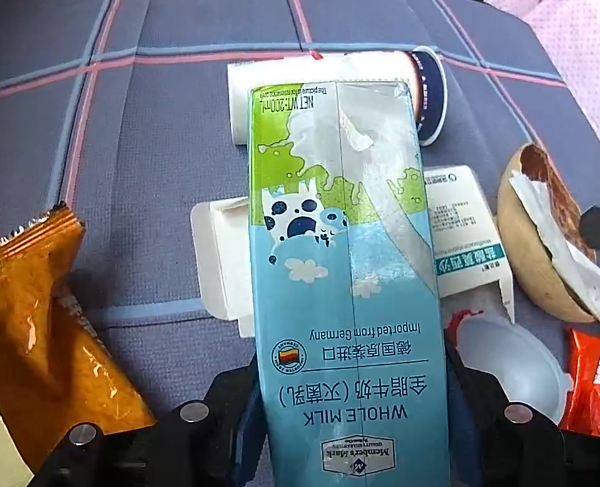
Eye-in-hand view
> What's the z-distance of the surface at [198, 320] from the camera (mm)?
158 millimeters
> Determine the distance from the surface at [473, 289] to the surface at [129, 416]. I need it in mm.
157 millimeters
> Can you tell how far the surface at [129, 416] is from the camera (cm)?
12 centimeters
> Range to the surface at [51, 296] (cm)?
12 centimeters
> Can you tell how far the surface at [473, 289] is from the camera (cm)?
17 centimeters
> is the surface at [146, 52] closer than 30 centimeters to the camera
yes
